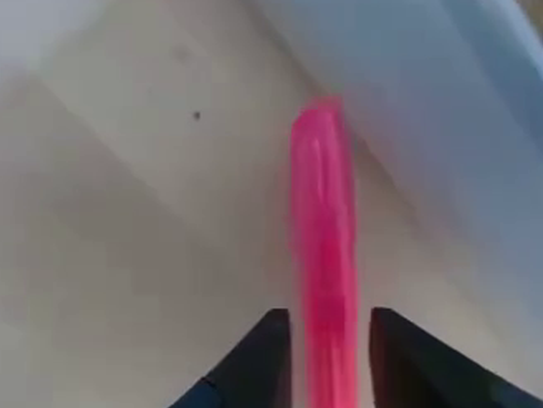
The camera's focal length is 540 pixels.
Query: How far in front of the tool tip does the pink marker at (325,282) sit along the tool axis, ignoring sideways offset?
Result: ~15mm
